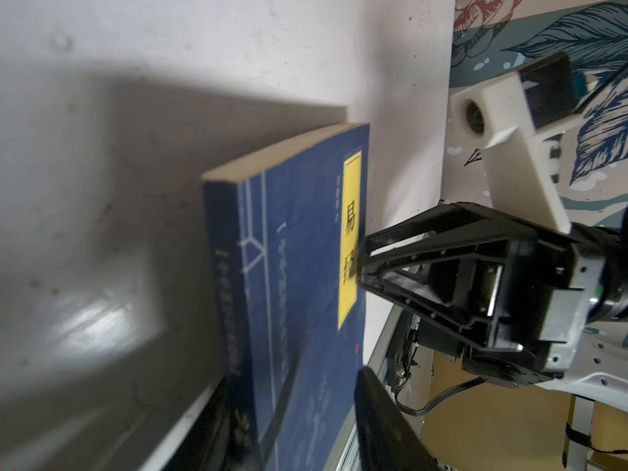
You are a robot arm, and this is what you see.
gripper close to the yellow label: should it move right or left to line up?
Answer: Right
Where the book at pixel (x=285, y=204) currently is, that's where the yellow label at pixel (x=346, y=243) should go; what's the move in the camera's left/right, up/down and forward/back directions? A rough figure will do.
Answer: Left: 27 millimeters / up: 15 millimeters / back: 61 millimeters
